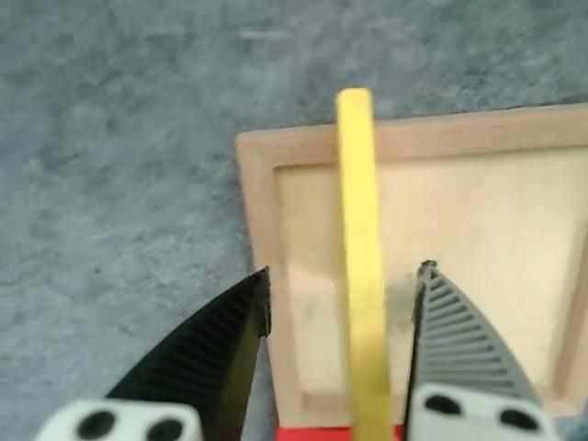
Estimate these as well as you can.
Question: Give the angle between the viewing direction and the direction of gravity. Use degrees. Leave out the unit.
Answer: 23

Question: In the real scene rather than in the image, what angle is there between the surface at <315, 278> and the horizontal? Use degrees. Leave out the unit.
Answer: 1

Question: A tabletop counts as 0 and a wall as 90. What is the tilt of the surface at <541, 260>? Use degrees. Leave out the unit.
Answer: 0

